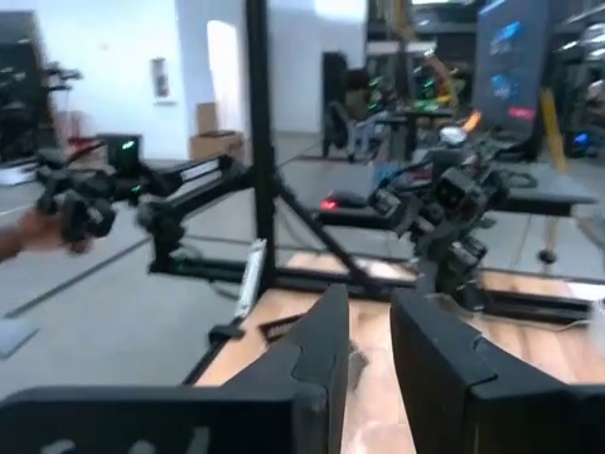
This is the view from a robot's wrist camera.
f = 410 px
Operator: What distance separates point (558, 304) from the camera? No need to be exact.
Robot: About 29 inches.
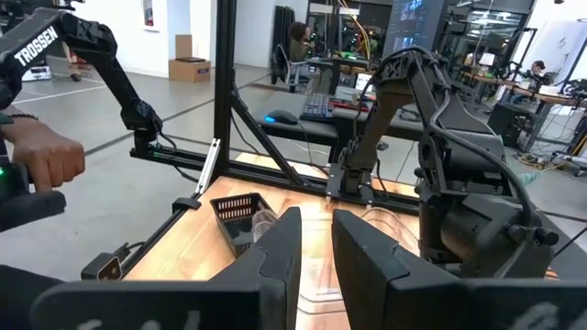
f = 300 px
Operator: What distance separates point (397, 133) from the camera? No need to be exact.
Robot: About 42 inches.
